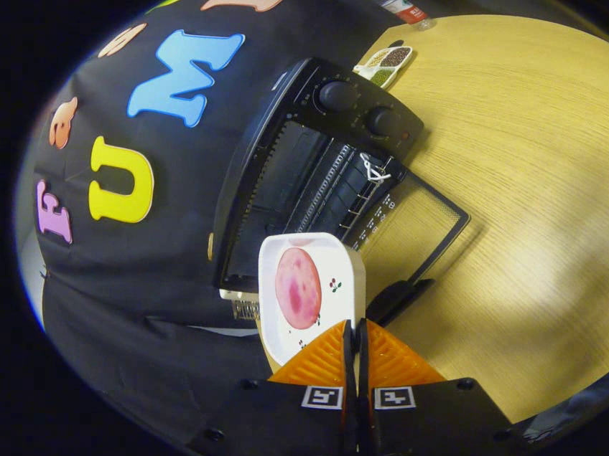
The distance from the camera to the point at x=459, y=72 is 8.0 inches.
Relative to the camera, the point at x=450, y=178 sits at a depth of 8.6 inches.
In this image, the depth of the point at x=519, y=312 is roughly 4.9 inches.
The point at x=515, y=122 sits 5.7 inches from the camera.
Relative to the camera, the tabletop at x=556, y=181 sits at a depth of 4.3 inches.
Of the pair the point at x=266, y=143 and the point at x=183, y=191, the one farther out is the point at x=183, y=191.
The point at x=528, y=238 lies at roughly 5.2 inches from the camera.
